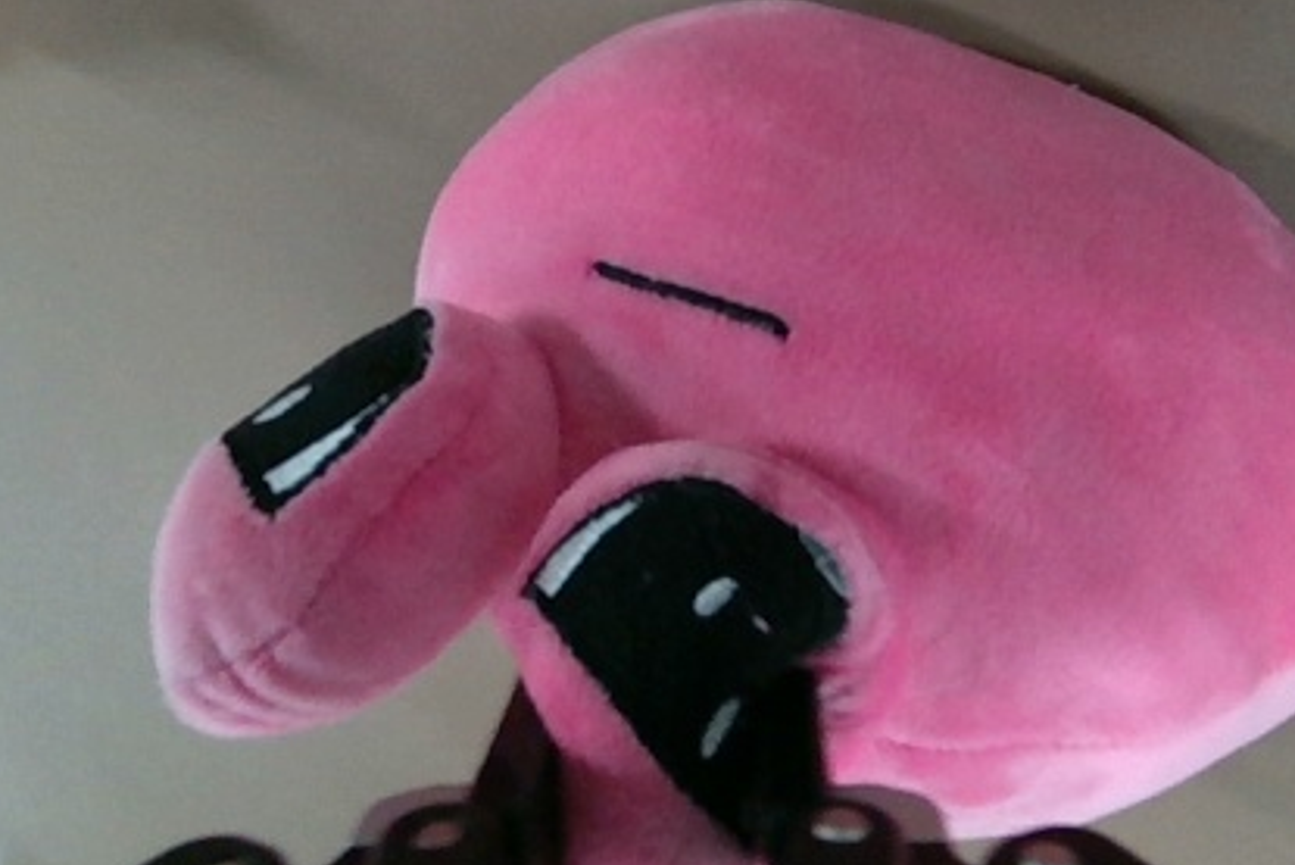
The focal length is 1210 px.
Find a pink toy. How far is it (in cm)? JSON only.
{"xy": [837, 348], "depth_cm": 16.2}
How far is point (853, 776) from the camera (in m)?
0.161
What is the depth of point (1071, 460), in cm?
16.8
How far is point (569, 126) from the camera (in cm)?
18.6
